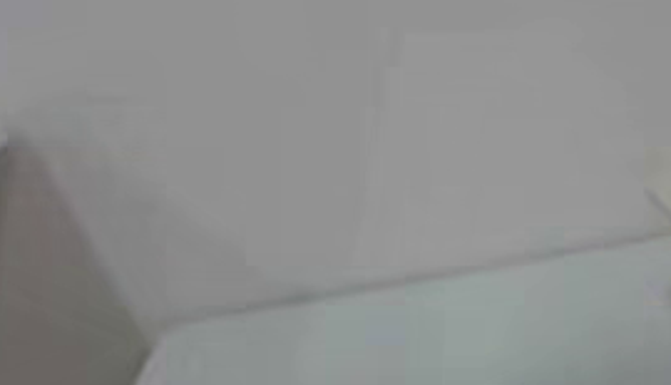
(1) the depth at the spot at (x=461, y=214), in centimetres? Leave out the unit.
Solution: 71.7
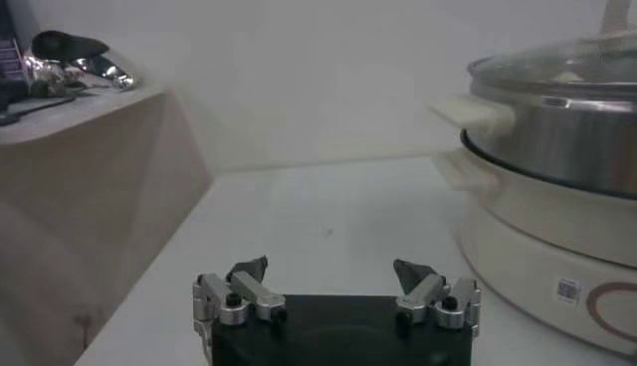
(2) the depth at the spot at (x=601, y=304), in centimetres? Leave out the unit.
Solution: 25.3
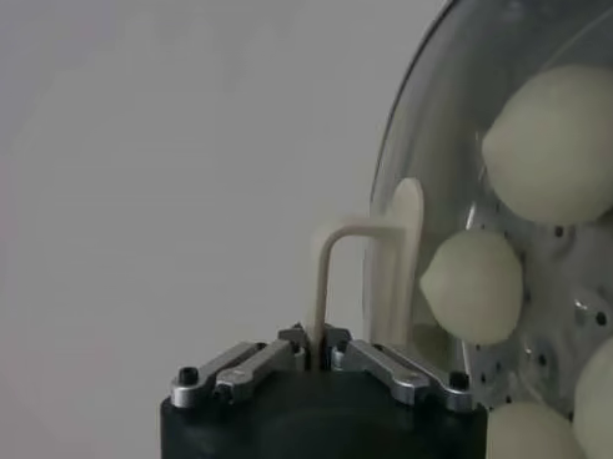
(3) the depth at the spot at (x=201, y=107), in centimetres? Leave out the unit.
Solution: 49.9
